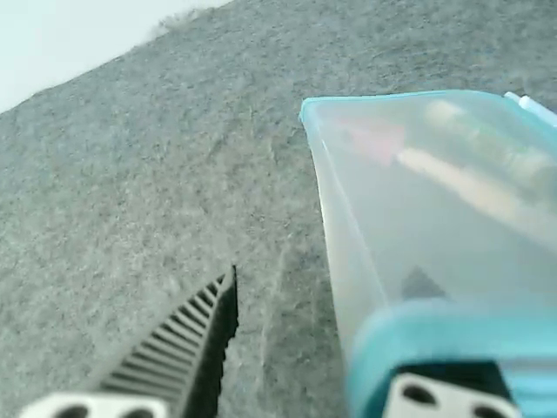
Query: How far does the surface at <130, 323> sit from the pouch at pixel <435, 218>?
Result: The real-world distance between the pouch at pixel <435, 218> and the surface at <130, 323> is approximately 16.9 cm.
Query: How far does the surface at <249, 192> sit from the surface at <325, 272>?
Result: The real-world distance between the surface at <325, 272> and the surface at <249, 192> is approximately 7.3 cm.
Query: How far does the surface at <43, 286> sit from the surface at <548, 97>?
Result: The real-world distance between the surface at <548, 97> and the surface at <43, 286> is approximately 32.7 cm.
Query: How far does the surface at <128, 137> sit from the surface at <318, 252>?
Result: The real-world distance between the surface at <318, 252> and the surface at <128, 137> is approximately 18.3 cm.
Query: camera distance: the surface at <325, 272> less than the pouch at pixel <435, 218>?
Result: No
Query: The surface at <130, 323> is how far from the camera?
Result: The surface at <130, 323> is at a depth of 22.0 cm.
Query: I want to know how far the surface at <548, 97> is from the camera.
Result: The camera is separated from the surface at <548, 97> by 22.9 cm.
